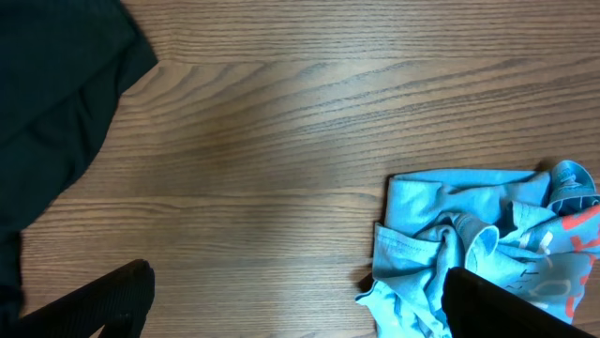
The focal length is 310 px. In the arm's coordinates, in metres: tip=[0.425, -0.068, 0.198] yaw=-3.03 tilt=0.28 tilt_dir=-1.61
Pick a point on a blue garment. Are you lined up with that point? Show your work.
Blue garment: pixel (502, 223)
Going straight down, the gripper lands at: (291, 166)
Offset right in the picture ≈ 0.196 m
Offset up in the picture ≈ -0.048 m
Picture right, in the arm's axes = (cos(yaw), sin(yaw)) = (cos(-3.03), sin(-3.03)) = (-0.994, -0.111)
Picture up, in the arm's axes = (-sin(yaw), cos(yaw)) = (0.111, -0.994)
Move = offset right × picture right + offset up × picture up = 0.196 × (-0.994, -0.111) + (-0.048) × (0.111, -0.994) = (-0.200, 0.026) m
Goal = tip + move = (0.425, -0.068) + (-0.200, 0.026) = (0.225, -0.042) m
Distance to move = √((-0.200)² + 0.026²) = 0.202 m
Lined up (within 0.02 m)? 0.202 ≥ 0.02, so no
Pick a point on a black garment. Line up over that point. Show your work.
Black garment: pixel (76, 51)
Going straight down, the gripper lands at: (291, 166)
Offset right in the picture ≈ -0.178 m
Offset up in the picture ≈ 0.100 m
Picture right, in the arm's axes = (cos(yaw), sin(yaw)) = (cos(-3.03), sin(-3.03)) = (-0.994, -0.111)
Picture up, in the arm's axes = (-sin(yaw), cos(yaw)) = (0.111, -0.994)
Move = offset right × picture right + offset up × picture up = -0.178 × (-0.994, -0.111) + 0.100 × (0.111, -0.994) = (0.188, -0.080) m
Goal = tip + move = (0.425, -0.068) + (0.188, -0.080) = (0.613, -0.148) m
Distance to move = √(0.188² + (-0.080)²) = 0.204 m
Lined up before the move (within 0.02 m)? 0.204 ≥ 0.02, so no
